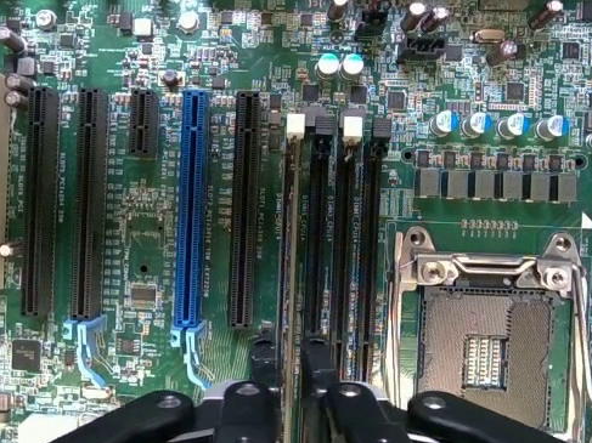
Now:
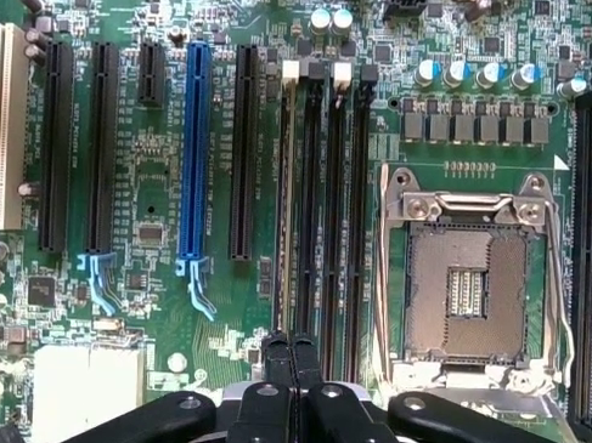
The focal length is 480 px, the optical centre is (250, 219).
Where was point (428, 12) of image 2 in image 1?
[446, 56]
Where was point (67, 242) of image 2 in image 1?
[53, 302]
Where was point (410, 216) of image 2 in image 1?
[424, 280]
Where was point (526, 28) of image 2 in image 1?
[553, 73]
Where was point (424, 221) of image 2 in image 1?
[440, 285]
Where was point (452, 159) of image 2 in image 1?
[471, 217]
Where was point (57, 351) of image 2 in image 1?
[43, 420]
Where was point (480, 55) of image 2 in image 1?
[503, 102]
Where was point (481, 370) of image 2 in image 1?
out of view
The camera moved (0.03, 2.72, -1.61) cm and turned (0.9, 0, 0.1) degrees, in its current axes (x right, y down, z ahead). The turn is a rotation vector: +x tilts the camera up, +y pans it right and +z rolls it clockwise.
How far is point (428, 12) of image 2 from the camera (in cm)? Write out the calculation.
Match in image 1: (446, 56)
Lens distortion: small
Without the rotation = (446, 56) rotated by (-0.9, 0, -0.1) degrees = (445, 64)
Shift in y = 64 - 12 = 52 px
Pixels from centre = 64 - 219 = -155 px
Depth = (focal length * move down - pixels from centre * move ahead) / shift = (480 * 2.72 - (-155) * (-1.61)) / 52 = (1305.6 - 249.55) / 52 = 1056.05 / 52 = 20.3 cm
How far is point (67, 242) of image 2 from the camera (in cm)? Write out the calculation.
Match in image 1: (53, 302)
Lens distortion: small
Without the rotation = (53, 302) rotated by (-0.9, 0, -0.1) degrees = (53, 310)
Shift in y = 310 - 242 = 68 px
Pixels from centre = 310 - 219 = 91 px
Depth = (focal length * move down - pixels from centre * move ahead) / shift = (480 * 2.72 - 91 * (-1.61)) / 68 = (1305.6 - (-146.51)) / 68 = 1452.11 / 68 = 21.4 cm
